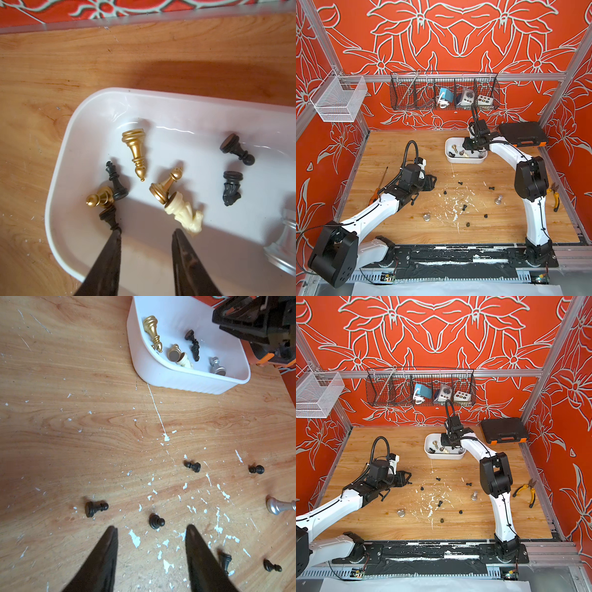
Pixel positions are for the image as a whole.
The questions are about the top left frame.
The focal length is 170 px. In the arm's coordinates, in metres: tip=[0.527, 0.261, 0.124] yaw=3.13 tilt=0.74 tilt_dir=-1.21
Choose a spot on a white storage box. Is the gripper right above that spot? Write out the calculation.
White storage box: pixel (59, 179)
Going straight down, the gripper lands at: (172, 214)
Offset right in the image ≈ -0.107 m
Offset up in the image ≈ 0.032 m
Image right, in the arm's axes = (cos(yaw), sin(yaw)) = (cos(3.13), sin(3.13)) = (-1.000, 0.012)
Image up, in the arm's axes = (-sin(yaw), cos(yaw)) = (-0.012, -1.000)
Move = offset right × image right + offset up × image up = -0.107 × (-1.000, 0.012) + 0.032 × (-0.012, -1.000) = (0.107, -0.033) m
Goal = tip + move = (0.527, 0.261) + (0.107, -0.033) = (0.634, 0.228) m
Length of the move = √(0.107² + (-0.033)²) = 0.112 m
Lined up (within 0.02 m)? 0.112 ≥ 0.02, so no
